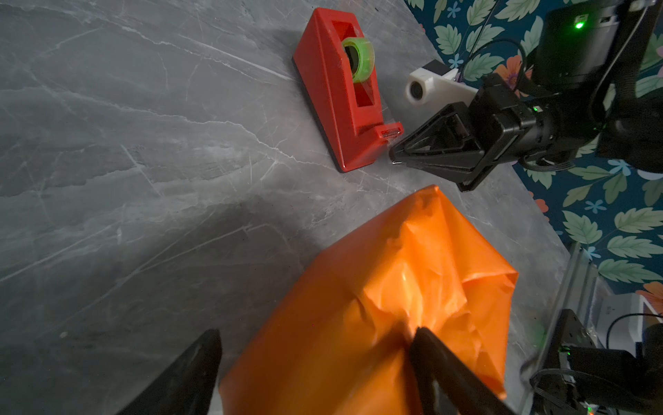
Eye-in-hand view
**Which way, and how far, should the hand shift sideways to be centered on the red tape dispenser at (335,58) in centimetres?**
1.5 to the right

**Robot self-check: advance 10 centimeters in gripper direction; still short of the red tape dispenser? True or false?**
true

**As the gripper's camera sees it, which way, up or down, to aim at the red tape dispenser?**
up

